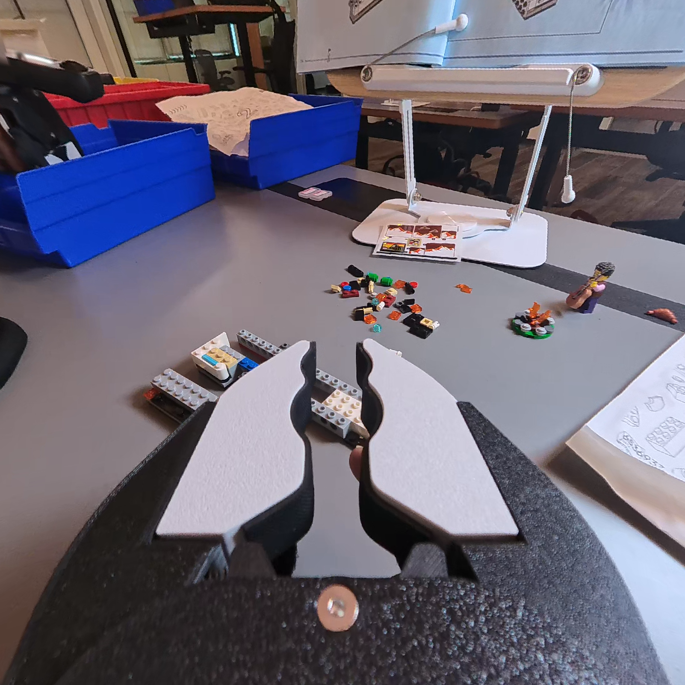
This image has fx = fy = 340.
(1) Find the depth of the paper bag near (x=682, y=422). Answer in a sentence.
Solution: The camera is separated from the paper bag near (x=682, y=422) by 207 mm.
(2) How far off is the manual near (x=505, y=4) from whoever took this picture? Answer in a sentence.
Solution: The manual near (x=505, y=4) lies at roughly 303 mm from the camera.
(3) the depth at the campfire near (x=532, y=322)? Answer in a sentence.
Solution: Measured from the camera, the campfire near (x=532, y=322) is 288 mm away.
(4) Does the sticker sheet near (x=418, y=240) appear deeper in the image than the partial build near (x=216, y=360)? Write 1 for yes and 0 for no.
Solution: 1
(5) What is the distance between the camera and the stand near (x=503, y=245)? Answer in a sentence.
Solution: The estimated depth of the stand near (x=503, y=245) from the camera is 414 mm.
